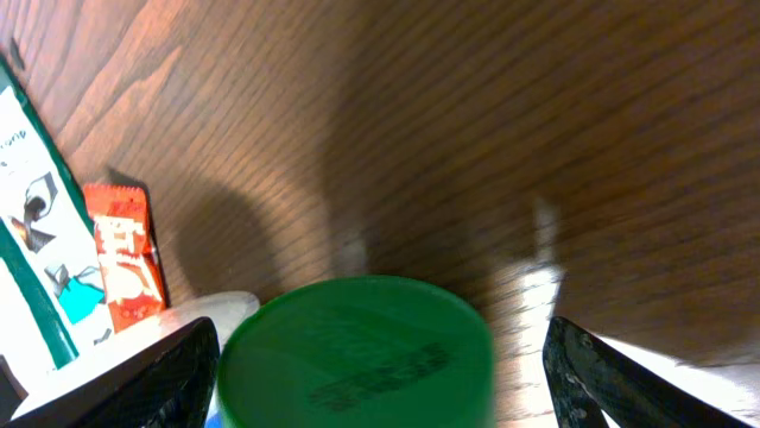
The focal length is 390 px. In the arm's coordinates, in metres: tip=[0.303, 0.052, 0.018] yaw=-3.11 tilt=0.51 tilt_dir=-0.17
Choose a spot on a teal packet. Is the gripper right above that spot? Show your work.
Teal packet: at (51, 268)
Going straight down, the gripper lands at: (375, 353)
Error right in the picture ≈ -0.229 m
Error up in the picture ≈ -0.041 m (measured in the arm's xy plane; from this camera angle, the point appears above the landing spot)
Picture right, in the arm's axes = (cos(yaw), sin(yaw)) = (cos(-3.11), sin(-3.11)) = (-1.000, -0.032)
Picture up, in the arm's axes = (-sin(yaw), cos(yaw)) = (0.032, -1.000)
Move = error right * picture right + error up * picture up = -0.229 * (-1.000, -0.032) + (-0.041) * (0.032, -1.000) = (0.228, 0.048) m
New position = tip + move = (0.303, 0.052) + (0.228, 0.048) = (0.531, 0.100) m
Length of the move = sqrt(0.228^2 + 0.048^2) = 0.233 m
Lined up (within 0.02 m)? 0.233 >= 0.02, so no
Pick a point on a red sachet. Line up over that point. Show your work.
Red sachet: at (116, 202)
Going straight down, the gripper lands at: (375, 353)
Error right in the picture ≈ -0.157 m
Error up in the picture ≈ 0.009 m
Picture right, in the arm's axes = (cos(yaw), sin(yaw)) = (cos(-3.11), sin(-3.11)) = (-1.000, -0.032)
Picture up, in the arm's axes = (-sin(yaw), cos(yaw)) = (0.032, -1.000)
Move = error right * picture right + error up * picture up = -0.157 * (-1.000, -0.032) + 0.009 * (0.032, -1.000) = (0.157, -0.004) m
New position = tip + move = (0.303, 0.052) + (0.157, -0.004) = (0.460, 0.048) m
Length of the move = sqrt(0.157^2 + (-0.004)^2) = 0.157 m
Already lined up (within 0.02 m)? 0.157 >= 0.02, so no
